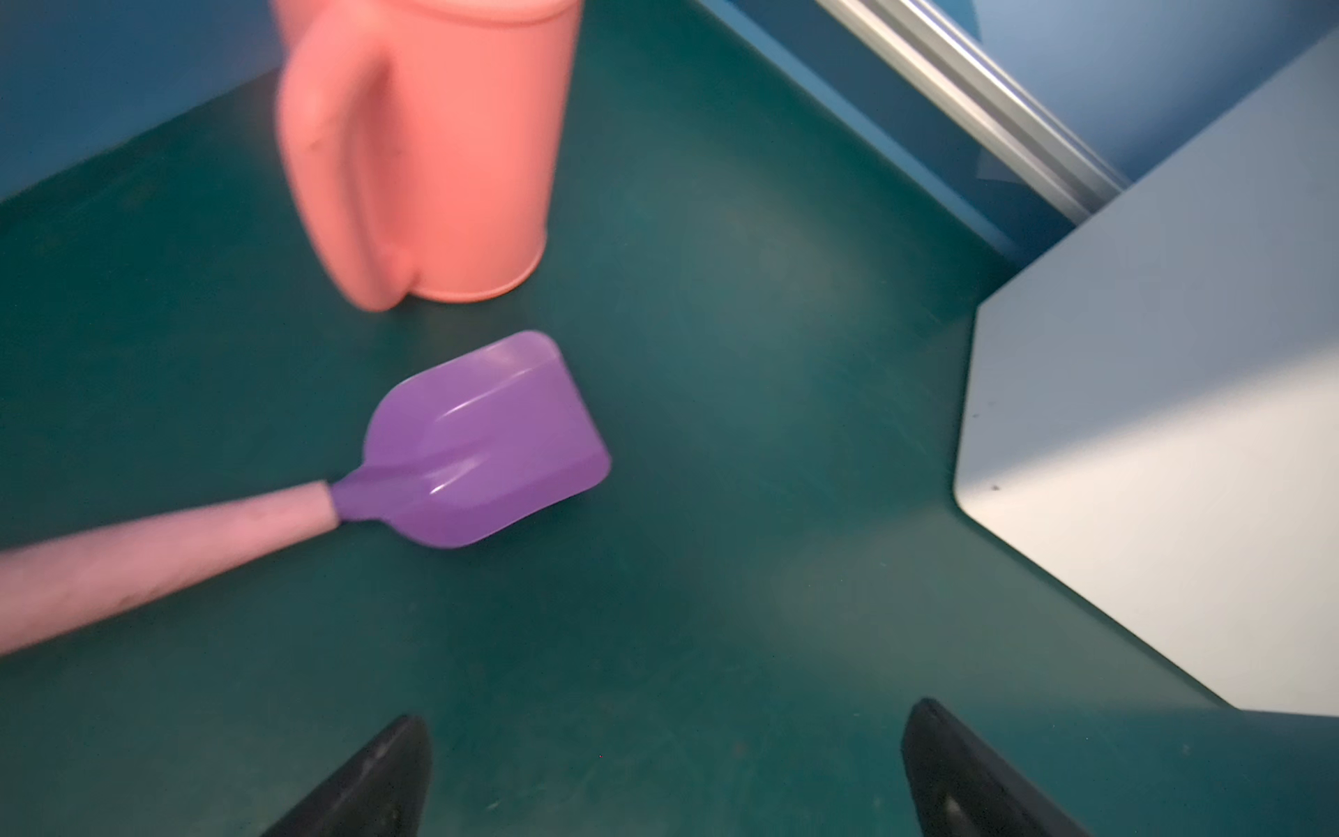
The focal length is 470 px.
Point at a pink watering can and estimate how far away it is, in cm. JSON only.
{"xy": [420, 88], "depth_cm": 13.7}
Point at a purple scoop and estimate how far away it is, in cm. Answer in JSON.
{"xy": [481, 446], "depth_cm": 18.8}
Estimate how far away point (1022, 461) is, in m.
0.248
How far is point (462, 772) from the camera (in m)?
0.161
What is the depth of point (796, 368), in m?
0.281
